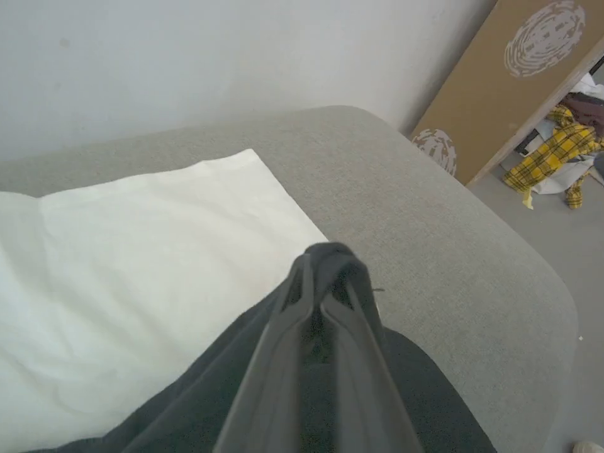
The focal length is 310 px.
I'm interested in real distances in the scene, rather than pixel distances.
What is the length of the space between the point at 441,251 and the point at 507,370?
140 mm

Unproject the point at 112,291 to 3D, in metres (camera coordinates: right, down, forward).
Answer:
(-0.132, 0.046, 0.222)

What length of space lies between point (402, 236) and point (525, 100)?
69.1 centimetres

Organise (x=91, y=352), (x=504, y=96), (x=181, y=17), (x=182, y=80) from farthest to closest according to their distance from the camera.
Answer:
(x=504, y=96), (x=182, y=80), (x=181, y=17), (x=91, y=352)

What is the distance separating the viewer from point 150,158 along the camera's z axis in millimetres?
338

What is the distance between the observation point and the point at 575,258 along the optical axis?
1.083m

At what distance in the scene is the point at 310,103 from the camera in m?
0.678

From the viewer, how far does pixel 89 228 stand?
25.4cm

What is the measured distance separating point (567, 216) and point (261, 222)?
155.8cm

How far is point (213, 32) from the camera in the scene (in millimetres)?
454

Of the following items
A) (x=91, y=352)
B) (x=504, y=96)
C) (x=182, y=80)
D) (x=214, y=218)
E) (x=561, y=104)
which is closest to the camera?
(x=91, y=352)

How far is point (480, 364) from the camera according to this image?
0.271 m

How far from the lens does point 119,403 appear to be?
179 mm

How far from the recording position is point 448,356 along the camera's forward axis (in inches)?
10.42

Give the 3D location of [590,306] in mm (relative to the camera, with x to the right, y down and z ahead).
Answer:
(1002, 276, 952)

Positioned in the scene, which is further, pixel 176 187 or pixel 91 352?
pixel 176 187

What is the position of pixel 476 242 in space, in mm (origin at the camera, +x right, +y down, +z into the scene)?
(227, 21, 384)

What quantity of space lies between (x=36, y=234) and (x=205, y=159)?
6.57 inches

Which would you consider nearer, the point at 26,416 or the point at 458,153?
the point at 26,416

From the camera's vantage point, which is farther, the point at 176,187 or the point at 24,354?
the point at 176,187

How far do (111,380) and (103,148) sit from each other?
253 millimetres

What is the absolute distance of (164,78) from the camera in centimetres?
46.2

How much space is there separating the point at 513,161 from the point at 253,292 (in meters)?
1.418
